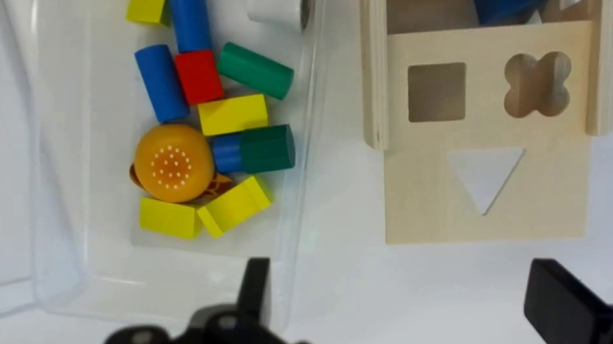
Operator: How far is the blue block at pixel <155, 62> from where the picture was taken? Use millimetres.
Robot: 388 mm.
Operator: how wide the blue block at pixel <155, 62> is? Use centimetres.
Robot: 2.8 cm.
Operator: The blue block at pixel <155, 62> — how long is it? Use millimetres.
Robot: 60 mm.
